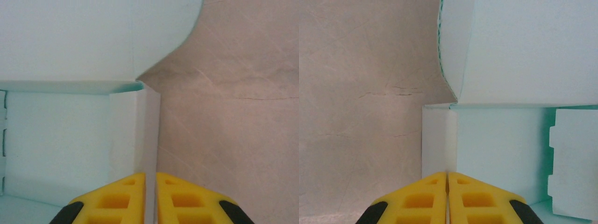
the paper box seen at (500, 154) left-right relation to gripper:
right
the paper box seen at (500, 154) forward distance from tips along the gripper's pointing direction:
51 millimetres
